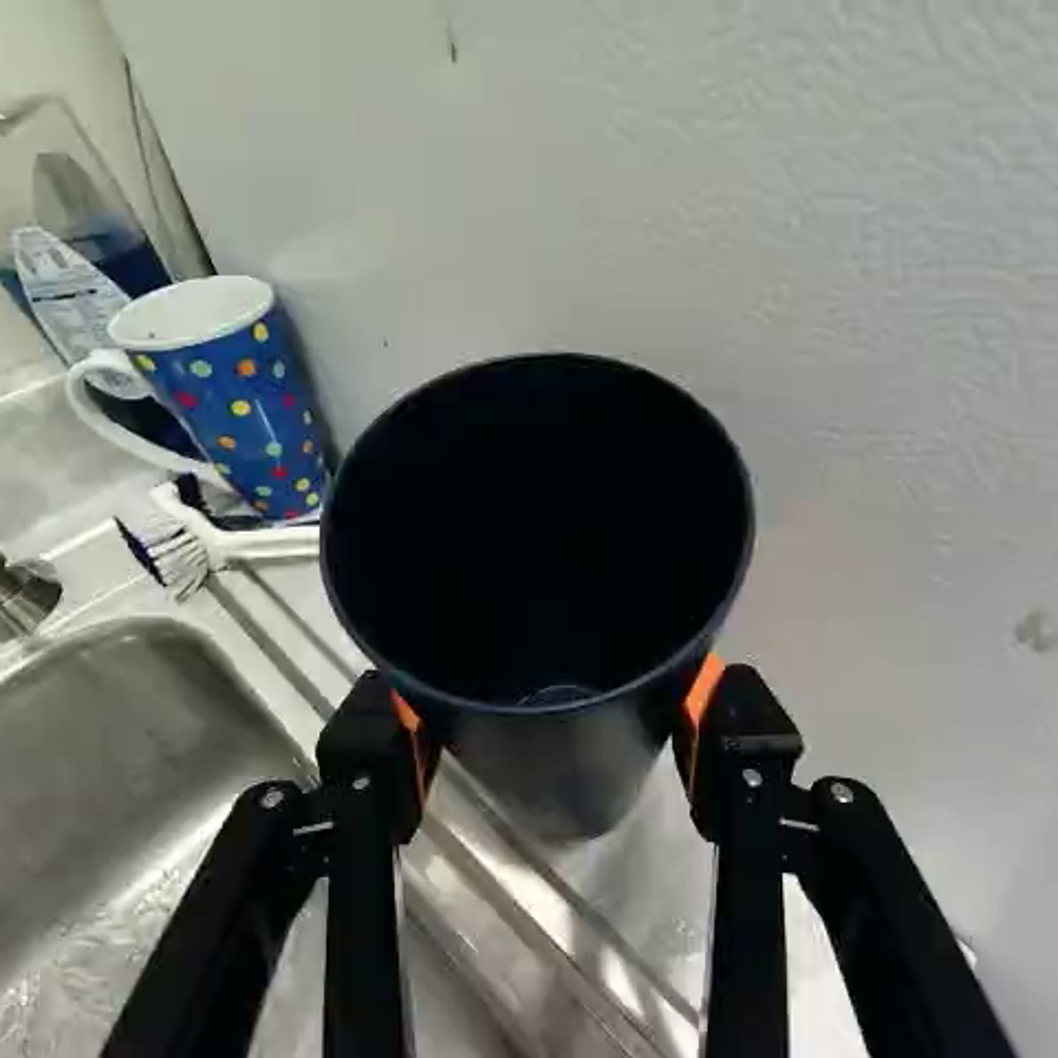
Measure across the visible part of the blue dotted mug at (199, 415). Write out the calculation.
Physical span ~ 12.4 cm
Opposite edges: (118, 445), (299, 379)
Span in pixels = sqrt((299 - 118)**2 + (445 - 379)**2) = 193 px
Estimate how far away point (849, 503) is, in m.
0.143
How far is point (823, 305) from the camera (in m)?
0.120
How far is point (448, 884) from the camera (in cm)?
23.4
